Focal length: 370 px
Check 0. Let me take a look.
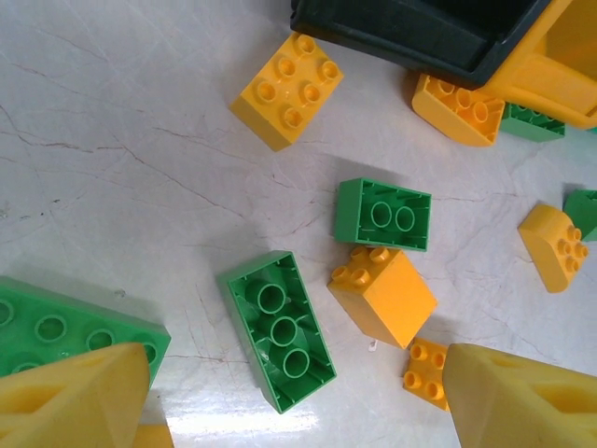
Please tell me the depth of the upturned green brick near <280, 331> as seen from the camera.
165 mm

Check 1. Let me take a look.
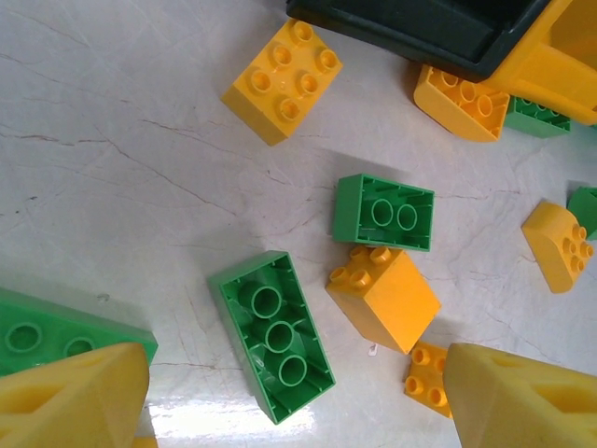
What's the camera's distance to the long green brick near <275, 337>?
155 mm

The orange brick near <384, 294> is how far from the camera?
163 mm

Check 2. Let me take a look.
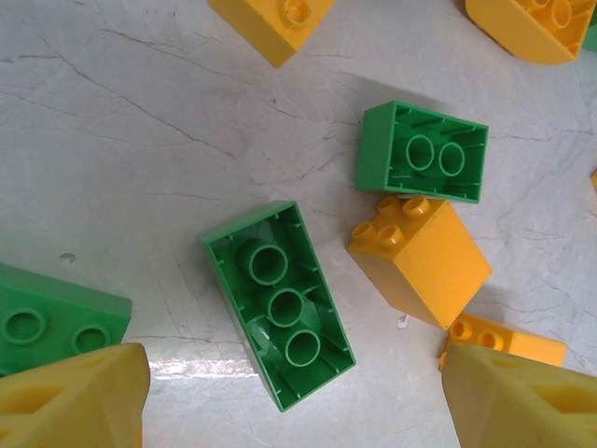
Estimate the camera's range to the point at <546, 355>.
160 mm

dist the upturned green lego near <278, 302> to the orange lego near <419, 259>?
51 mm

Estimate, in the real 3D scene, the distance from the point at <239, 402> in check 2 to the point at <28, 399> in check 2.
83 mm

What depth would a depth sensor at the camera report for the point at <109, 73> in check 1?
143 mm

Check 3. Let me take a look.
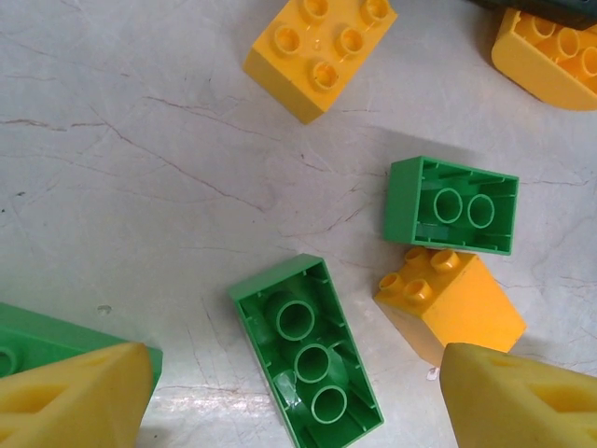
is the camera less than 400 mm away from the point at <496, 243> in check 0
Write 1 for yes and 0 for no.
1

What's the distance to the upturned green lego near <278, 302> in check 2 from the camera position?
126 mm

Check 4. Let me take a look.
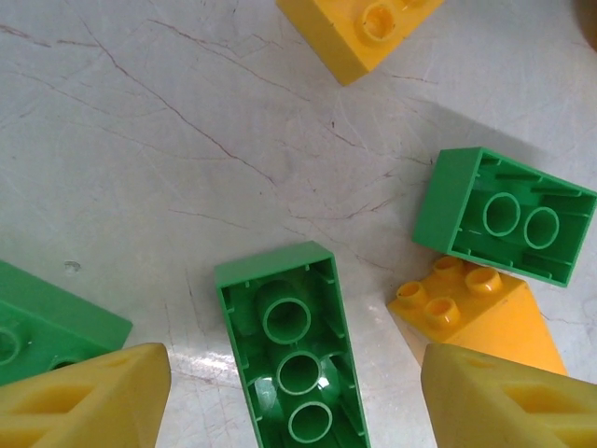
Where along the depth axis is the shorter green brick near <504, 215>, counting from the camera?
112 mm

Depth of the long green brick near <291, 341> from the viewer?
98 mm

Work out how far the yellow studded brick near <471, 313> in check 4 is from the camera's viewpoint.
103 mm

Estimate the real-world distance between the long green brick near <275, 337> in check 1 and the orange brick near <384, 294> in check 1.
52 mm

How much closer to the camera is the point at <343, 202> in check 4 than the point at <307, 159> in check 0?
72 mm

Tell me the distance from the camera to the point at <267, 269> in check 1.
161 mm

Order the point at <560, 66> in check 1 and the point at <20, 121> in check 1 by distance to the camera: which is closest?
The point at <20, 121> in check 1

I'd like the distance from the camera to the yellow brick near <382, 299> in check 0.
172 mm

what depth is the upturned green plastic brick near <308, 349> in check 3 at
125 mm

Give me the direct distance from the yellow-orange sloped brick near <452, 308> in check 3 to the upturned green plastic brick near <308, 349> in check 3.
52 mm

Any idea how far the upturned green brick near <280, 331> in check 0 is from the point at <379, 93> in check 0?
146 mm

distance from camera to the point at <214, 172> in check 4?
109 mm

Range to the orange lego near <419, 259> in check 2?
128 mm

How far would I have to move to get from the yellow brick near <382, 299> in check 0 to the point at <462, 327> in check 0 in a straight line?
104 mm

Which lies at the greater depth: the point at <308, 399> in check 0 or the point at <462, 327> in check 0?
The point at <462, 327> in check 0

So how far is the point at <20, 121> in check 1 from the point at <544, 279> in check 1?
331 mm

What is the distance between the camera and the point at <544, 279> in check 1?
274 mm

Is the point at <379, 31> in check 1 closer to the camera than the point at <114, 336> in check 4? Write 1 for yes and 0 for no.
0

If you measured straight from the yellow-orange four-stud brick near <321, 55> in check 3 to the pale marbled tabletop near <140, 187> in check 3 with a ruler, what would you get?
75 mm

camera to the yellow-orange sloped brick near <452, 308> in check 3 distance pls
126 mm

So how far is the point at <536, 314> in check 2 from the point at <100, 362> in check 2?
220 mm

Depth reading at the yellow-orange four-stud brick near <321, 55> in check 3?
121 mm

